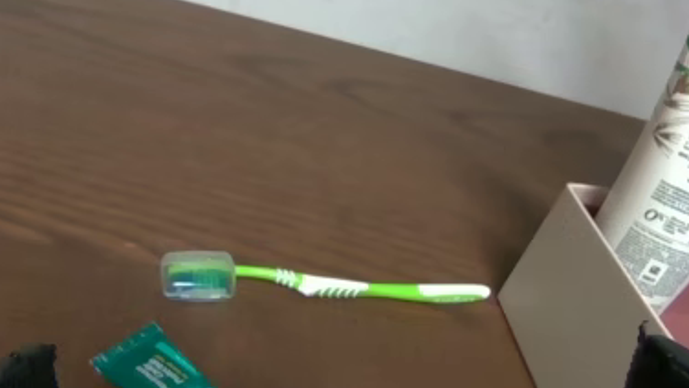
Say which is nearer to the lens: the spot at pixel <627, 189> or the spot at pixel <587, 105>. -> The spot at pixel <627, 189>.
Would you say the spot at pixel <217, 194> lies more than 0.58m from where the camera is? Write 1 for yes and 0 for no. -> 0
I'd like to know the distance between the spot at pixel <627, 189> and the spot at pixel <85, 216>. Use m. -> Around 0.287m.
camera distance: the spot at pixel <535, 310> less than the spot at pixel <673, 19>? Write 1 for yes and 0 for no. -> 1
